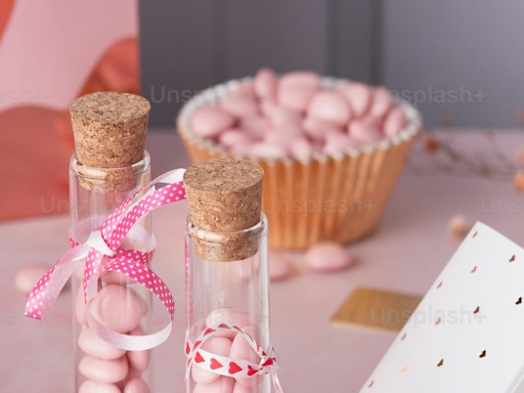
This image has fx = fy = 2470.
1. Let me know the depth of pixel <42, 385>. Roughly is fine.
Around 738 mm.
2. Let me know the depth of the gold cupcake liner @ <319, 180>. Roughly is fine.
Around 813 mm.
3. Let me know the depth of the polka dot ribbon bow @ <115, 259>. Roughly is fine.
Around 657 mm.
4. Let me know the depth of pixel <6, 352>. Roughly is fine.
Around 758 mm.
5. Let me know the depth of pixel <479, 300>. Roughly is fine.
Around 679 mm.
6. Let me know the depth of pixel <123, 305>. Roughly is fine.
Around 665 mm.
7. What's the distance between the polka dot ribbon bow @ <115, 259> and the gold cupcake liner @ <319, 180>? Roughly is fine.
Around 170 mm.
